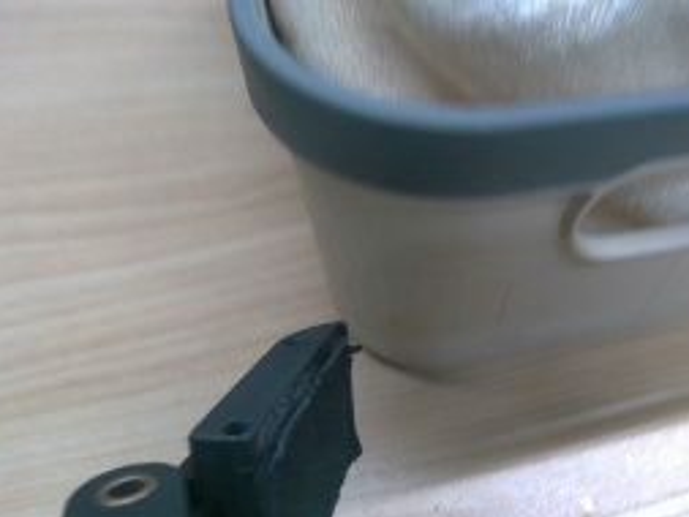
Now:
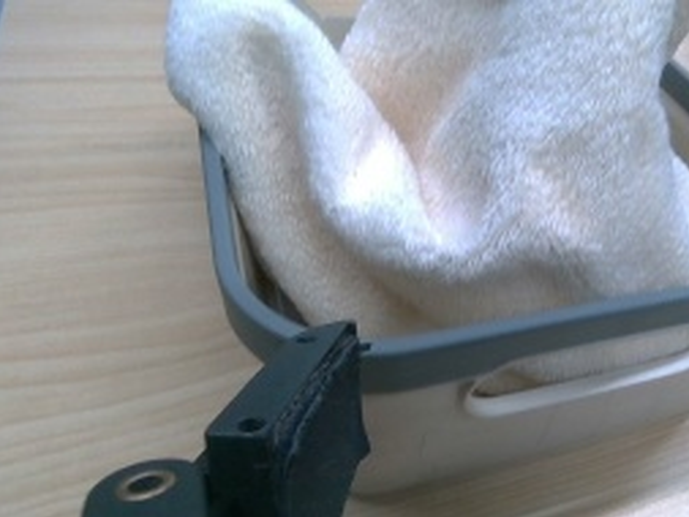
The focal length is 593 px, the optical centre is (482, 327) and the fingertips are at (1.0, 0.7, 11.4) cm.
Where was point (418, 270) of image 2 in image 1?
[513, 25]
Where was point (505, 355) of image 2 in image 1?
[636, 152]
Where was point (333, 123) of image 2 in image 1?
out of view
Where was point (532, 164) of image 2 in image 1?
out of view
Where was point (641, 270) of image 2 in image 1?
out of view
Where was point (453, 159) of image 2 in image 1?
out of view
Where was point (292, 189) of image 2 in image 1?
out of view
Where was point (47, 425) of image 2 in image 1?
[56, 285]
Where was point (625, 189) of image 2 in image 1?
out of view
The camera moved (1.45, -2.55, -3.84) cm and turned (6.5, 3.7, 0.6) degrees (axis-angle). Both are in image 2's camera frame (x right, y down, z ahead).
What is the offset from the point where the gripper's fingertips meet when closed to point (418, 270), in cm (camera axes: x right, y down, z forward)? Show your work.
Match in image 1: (513, 25)
Lens distortion: small
Without the rotation = (513, 25) rotated by (-6.5, -3.7, -0.6) degrees = (471, 106)
Shift in y = 106 − 270 = -164 px
Pixels from centre = 106 − 327 = -221 px
Depth = (focal length × move down − pixels from centre × move ahead) ÷ shift = (593 × (-2.55) − (-221) × (-3.84)) ÷ (-164) = (-1512.15 − 848.64) ÷ (-164) = -2360.79 ÷ (-164) = 14.4 cm
Right of the camera = (x − centre x) × depth ÷ focal length = (418 − 482) × 14.4 ÷ 593 = -1.6 cm
Down from the camera = (y − centre y) × depth ÷ focal length = (270 − 327) × 14.4 ÷ 593 = -1.4 cm
From the fingertips = (right, down, depth) − fingertips = (-1.6, -1.4, 14.4) − (1.0, 0.7, 11.4) = (-2.6, -2.1, 3.0) cm
Between the fingers? no
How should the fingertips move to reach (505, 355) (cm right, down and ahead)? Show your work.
Match in image 1: (636, 152)
Lens distortion: small
Without the rotation = (636, 152) rotated by (-6.5, -3.7, -0.6) degrees = (591, 224)
Shift in y = 224 − 355 = -131 px
Pixels from centre = 224 − 327 = -103 px
Depth = (focal length × move down − pixels from centre × move ahead) ÷ shift = (593 × (-2.55) − (-103) × (-3.84)) ÷ (-131) = (-1512.15 − 395.52) ÷ (-131) = -1907.67 ÷ (-131) = 14.6 cm
Right of the camera = (x − centre x) × depth ÷ focal length = (505 − 482) × 14.6 ÷ 593 = 0.6 cm
Down from the camera = (y − centre y) × depth ÷ focal length = (355 − 327) × 14.6 ÷ 593 = 0.7 cm
From the fingertips = (right, down, depth) − fingertips = (0.6, 0.7, 14.6) − (1.0, 0.7, 11.4) = (-0.4, 0.0, 3.2) cm
Between the fingers? no
